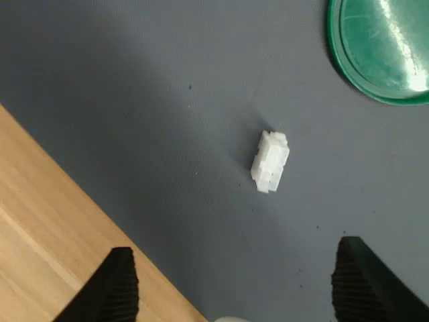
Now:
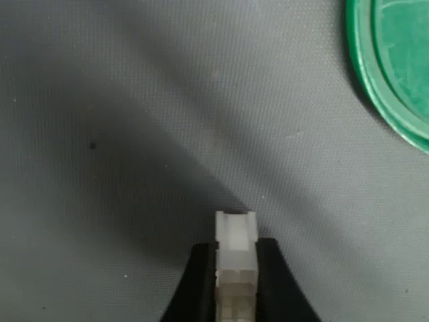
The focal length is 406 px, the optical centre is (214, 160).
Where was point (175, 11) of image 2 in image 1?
[243, 16]
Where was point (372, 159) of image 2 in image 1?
[340, 102]
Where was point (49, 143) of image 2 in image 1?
[167, 85]
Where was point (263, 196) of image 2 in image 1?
[281, 122]
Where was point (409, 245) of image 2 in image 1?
[362, 157]
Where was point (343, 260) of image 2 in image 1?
[324, 166]
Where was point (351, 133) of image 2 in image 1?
[329, 86]
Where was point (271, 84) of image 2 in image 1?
[289, 56]
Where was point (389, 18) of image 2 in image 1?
[347, 24]
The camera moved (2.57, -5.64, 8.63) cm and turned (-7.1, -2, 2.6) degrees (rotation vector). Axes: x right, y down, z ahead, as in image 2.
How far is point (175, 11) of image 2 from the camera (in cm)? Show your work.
Match in image 1: (243, 16)
Lens distortion: small
Corrected for the turn = (243, 16) rotated by (7.1, 2, -2.6) degrees = (251, -46)
Disparity in x = 251 − 175 = 76 px
Pixels from centre = 251 − 214 = 37 px
Depth = (focal length × move right − pixels from centre × move ahead) / disparity = (406 × 2.57 − 37 × 8.63) / 76 = (1043.42 − 319.31) / 76 = 724.11 / 76 = 9.5 cm
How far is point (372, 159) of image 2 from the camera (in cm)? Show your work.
Match in image 1: (340, 102)
Lens distortion: small
Corrected for the turn = (340, 102) rotated by (7.1, 2, -2.6) degrees = (355, 42)
Disparity in y = 42 − 159 = -117 px
Pixels from centre = 42 − 160 = -118 px
Depth = (focal length × move down − pixels from centre × move ahead) / disparity = (406 × (-5.64) − (-118) × 8.63) / (-117) = (-2289.84 − (-1018.34)) / (-117) = -1271.5 / (-117) = 10.9 cm
